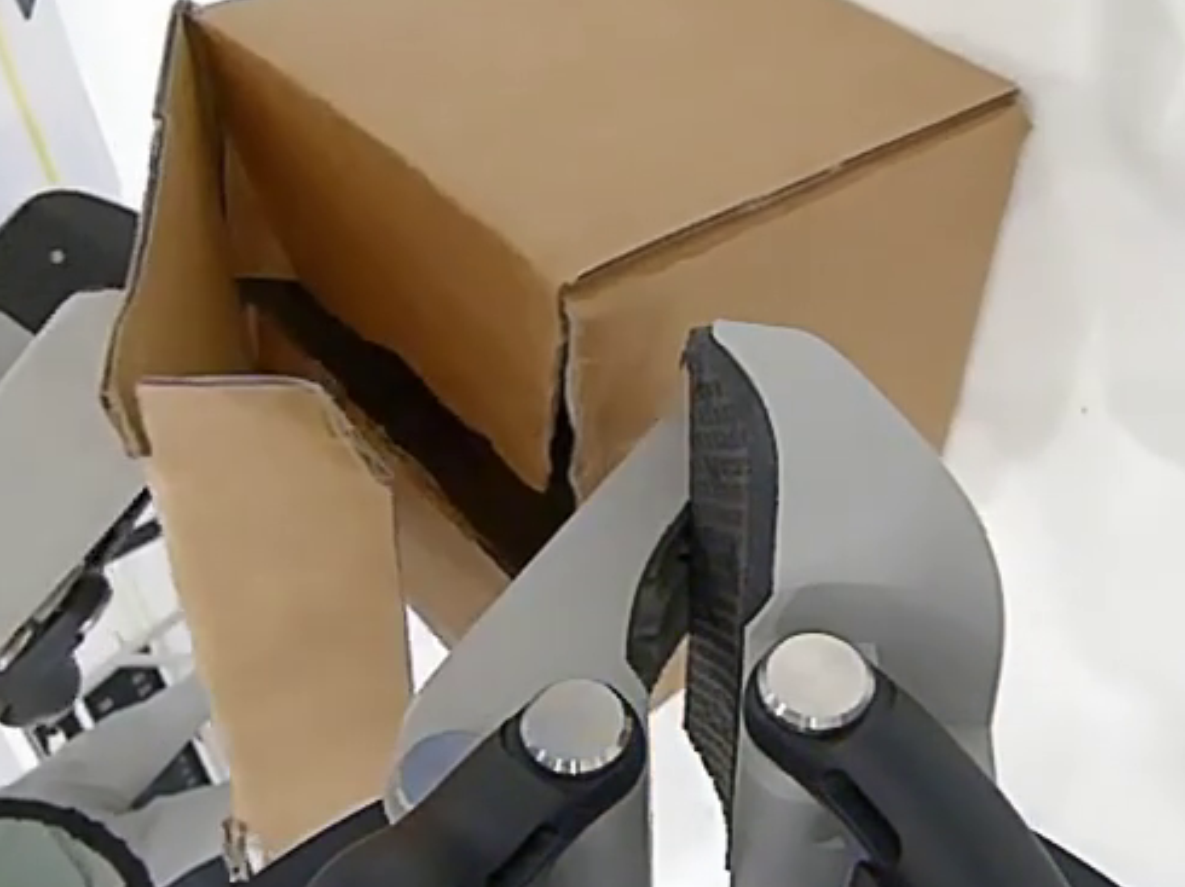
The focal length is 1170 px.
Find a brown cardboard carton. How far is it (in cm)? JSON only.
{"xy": [451, 209], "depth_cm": 13.2}
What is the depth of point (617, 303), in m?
0.124
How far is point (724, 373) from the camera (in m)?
0.106
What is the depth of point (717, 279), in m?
0.131
